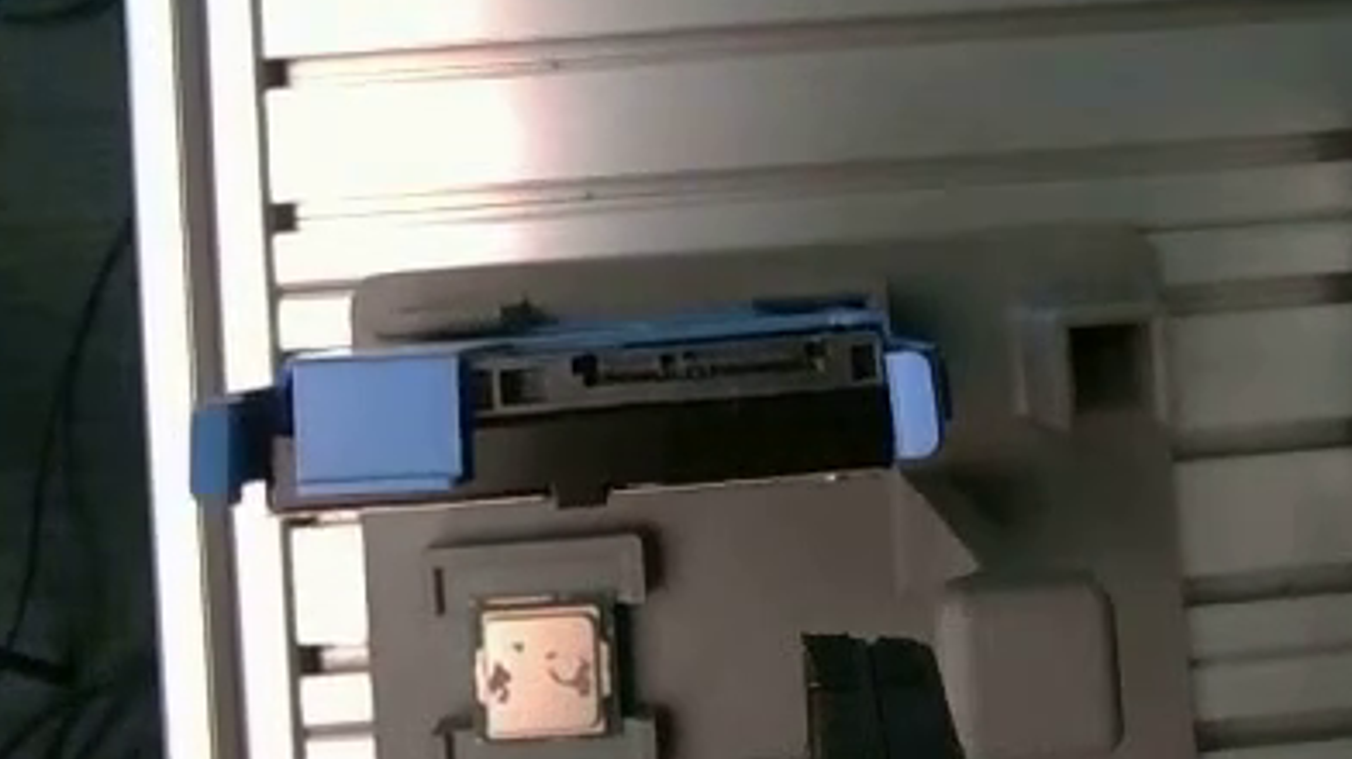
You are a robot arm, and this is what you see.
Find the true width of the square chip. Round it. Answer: 3 cm
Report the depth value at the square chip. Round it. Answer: 35 cm
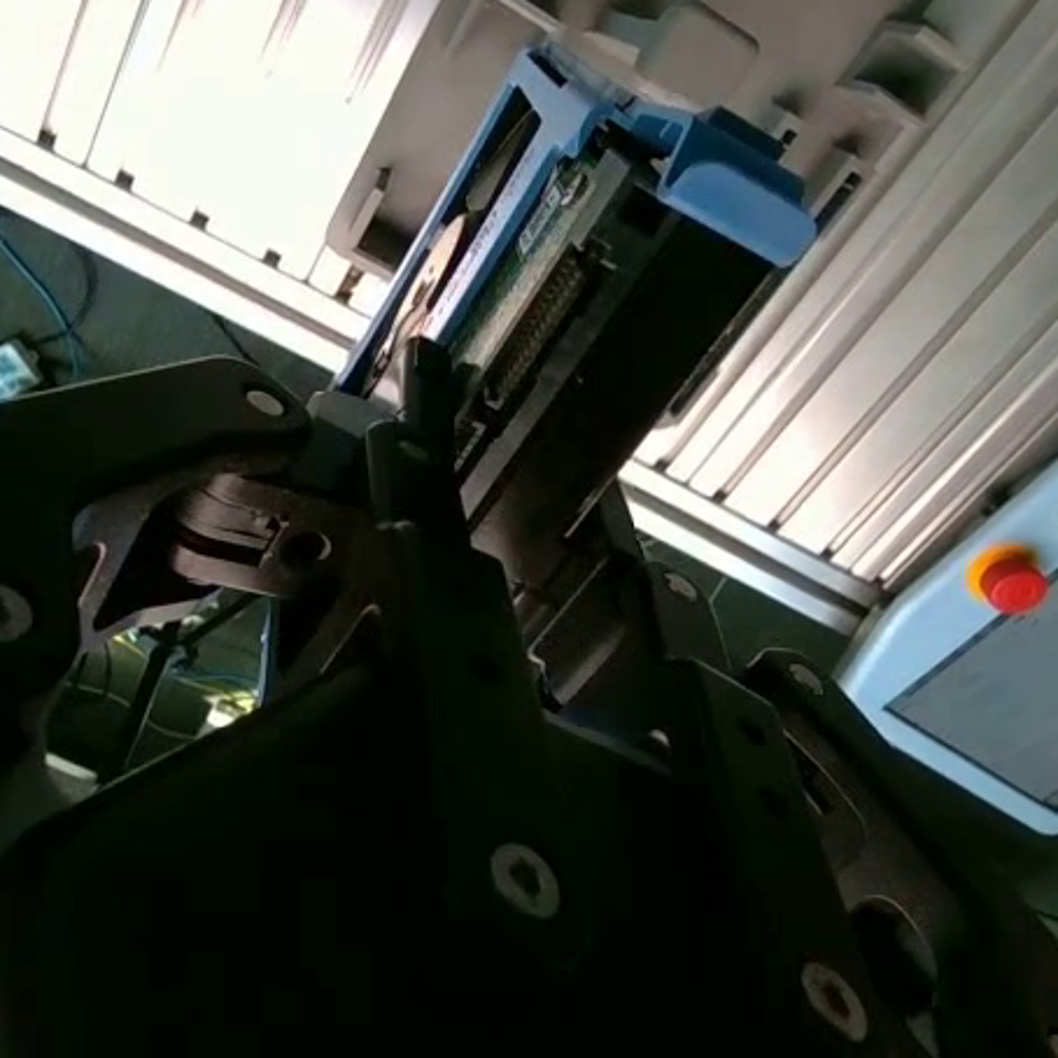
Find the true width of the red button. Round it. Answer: 3 cm
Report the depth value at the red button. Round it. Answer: 48 cm
